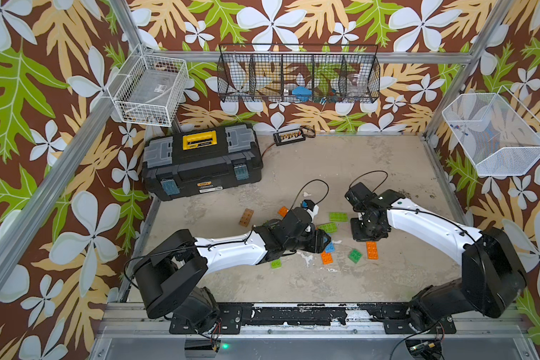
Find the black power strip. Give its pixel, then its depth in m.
(296, 135), 1.207 m
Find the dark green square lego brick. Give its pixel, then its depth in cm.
(354, 255), 86.3 cm
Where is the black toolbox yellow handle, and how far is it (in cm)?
(185, 163), 90.4 cm
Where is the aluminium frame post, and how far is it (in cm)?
(464, 76), 100.3 cm
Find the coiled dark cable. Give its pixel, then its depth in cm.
(301, 127), 123.8 cm
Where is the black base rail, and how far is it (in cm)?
(403, 318), 75.8 cm
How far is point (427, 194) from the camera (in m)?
1.03
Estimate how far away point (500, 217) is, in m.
0.83
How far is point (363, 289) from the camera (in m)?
0.82
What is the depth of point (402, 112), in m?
1.18
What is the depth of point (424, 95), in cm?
110.8
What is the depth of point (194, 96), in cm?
111.1
